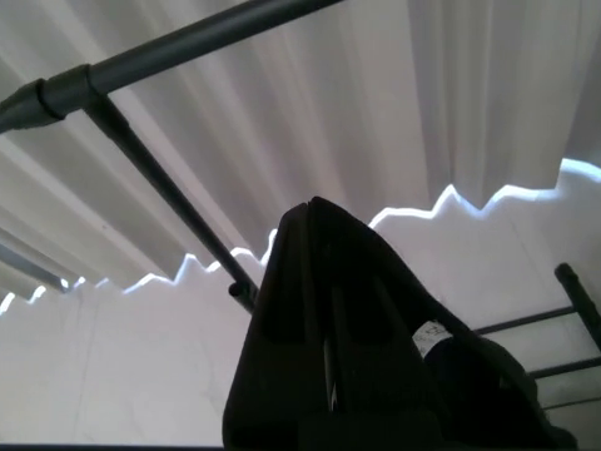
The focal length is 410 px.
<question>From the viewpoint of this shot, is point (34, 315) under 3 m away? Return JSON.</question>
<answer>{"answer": true}</answer>
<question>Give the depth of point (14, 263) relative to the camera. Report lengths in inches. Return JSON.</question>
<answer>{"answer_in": 55.3}</answer>
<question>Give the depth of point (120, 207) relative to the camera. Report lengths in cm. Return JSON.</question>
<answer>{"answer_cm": 119.6}</answer>
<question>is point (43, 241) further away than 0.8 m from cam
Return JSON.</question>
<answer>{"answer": true}</answer>
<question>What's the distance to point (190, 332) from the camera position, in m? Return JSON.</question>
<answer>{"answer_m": 1.402}</answer>
